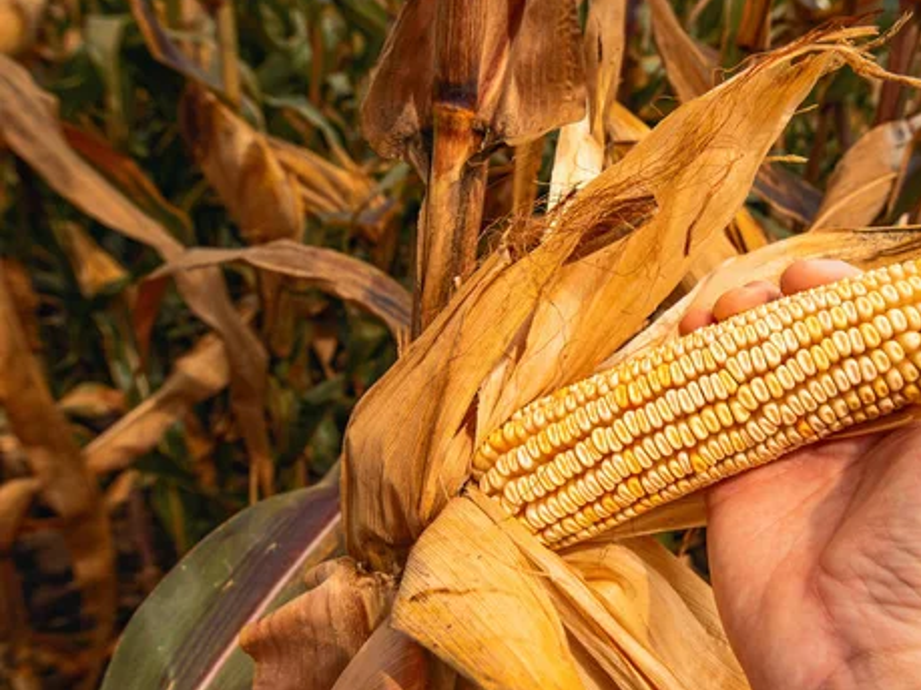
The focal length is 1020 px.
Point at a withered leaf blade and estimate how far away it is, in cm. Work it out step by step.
Location: (316, 275)
Edges: (157, 269), (410, 297)
Span in pixels = √((410 - 157)² + (297 - 269)²) = 255 px
Real span ≈ 11.6 cm
Distance = focal length · real span / span in pixels = 1020 · 11.6 / 255 = 46.4 cm
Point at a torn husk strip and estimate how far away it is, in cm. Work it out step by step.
Location: (564, 293)
Edges: (344, 510), (865, 29)
Span in pixels = √((865 - 344)² + (510 - 29)²) = 709 px
Real span ≈ 22.9 cm
Distance = focal length · real span / span in pixels = 1020 · 22.9 / 709 = 32.9 cm
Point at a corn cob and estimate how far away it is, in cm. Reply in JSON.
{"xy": [739, 396], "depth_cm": 32.8}
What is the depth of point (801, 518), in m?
0.365
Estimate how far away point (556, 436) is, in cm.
33.0
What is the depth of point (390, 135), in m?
0.318
